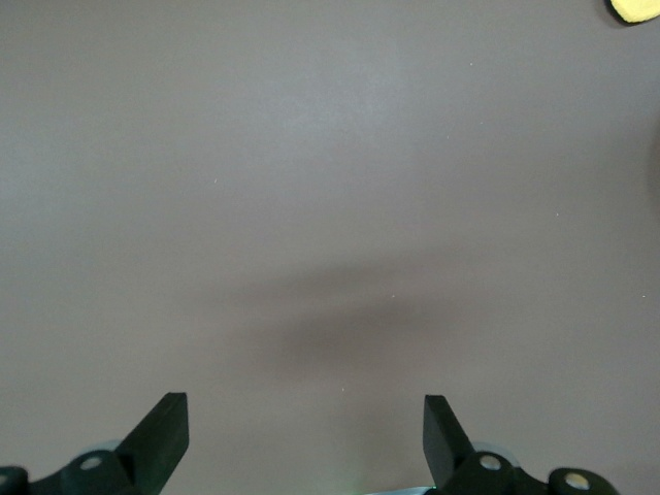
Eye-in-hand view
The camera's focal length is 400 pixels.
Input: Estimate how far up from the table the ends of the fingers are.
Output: I'd estimate 405 millimetres.
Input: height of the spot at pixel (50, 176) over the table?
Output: It's 0 millimetres up.
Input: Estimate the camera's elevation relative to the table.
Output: The camera is at 555 millimetres.
